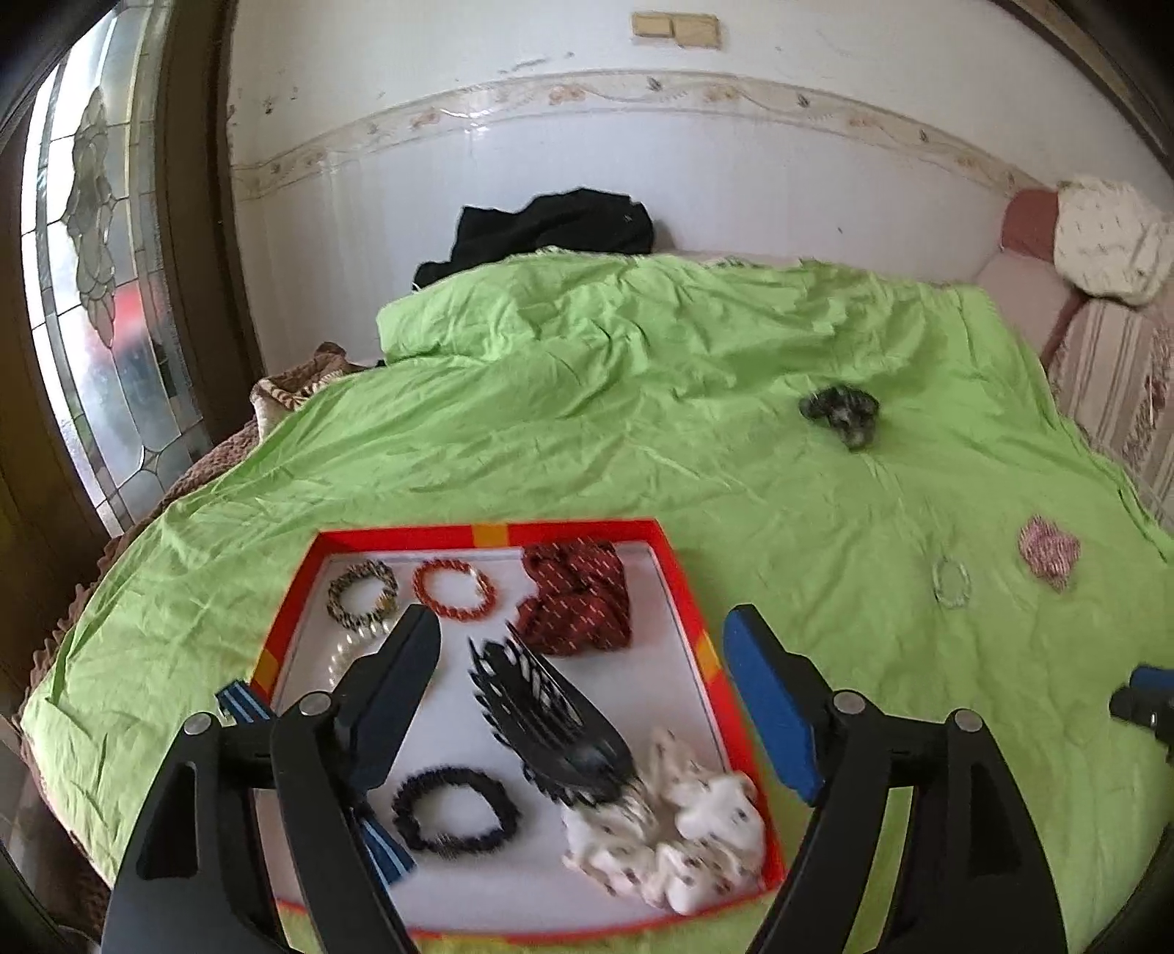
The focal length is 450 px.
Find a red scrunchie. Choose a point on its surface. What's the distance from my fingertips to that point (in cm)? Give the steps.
Where the fingertips would meet: pixel (583, 607), depth: about 13.1 cm
Red scrunchie: pixel (577, 595), depth: about 26.8 cm
Ahead = object depth - fingertip depth = 26.8 - 13.1 = 13.7 cm
Right of the fingertips: about -0.4 cm
Down from the fingertips: about 2.9 cm
Distance = sqrt(ahead^2 + right^2 + down^2) = sqrt(13.7^2 + (-0.4)^2 + 2.9^2) = 14.0 cm
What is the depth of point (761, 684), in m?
0.086
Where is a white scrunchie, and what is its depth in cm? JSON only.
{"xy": [676, 837], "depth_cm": 14.3}
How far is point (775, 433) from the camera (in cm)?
48.6
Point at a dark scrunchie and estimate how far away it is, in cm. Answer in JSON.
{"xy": [841, 410], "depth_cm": 45.5}
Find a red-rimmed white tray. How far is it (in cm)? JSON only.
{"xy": [686, 630], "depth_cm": 26.9}
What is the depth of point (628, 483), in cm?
42.0
